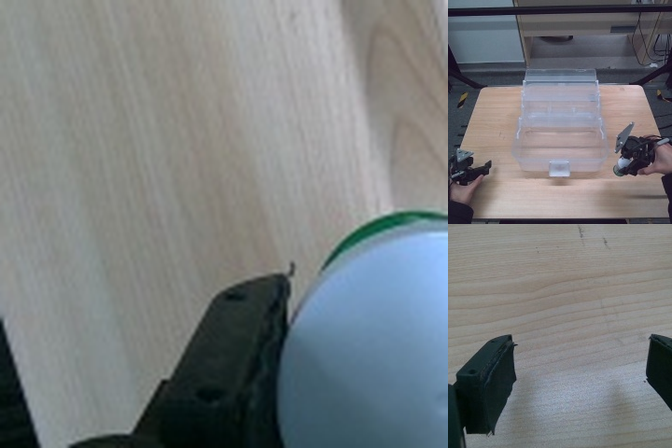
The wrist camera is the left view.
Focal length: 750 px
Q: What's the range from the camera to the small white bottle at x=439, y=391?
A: Approximately 8.1 cm
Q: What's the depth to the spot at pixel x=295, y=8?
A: Approximately 22.8 cm
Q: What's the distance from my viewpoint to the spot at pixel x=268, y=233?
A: Approximately 22.7 cm
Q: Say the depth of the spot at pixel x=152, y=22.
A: Approximately 23.6 cm
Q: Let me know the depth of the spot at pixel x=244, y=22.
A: Approximately 23.1 cm
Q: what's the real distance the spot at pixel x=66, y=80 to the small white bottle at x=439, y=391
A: Approximately 18.4 cm
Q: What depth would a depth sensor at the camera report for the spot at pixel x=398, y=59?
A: Approximately 22.2 cm
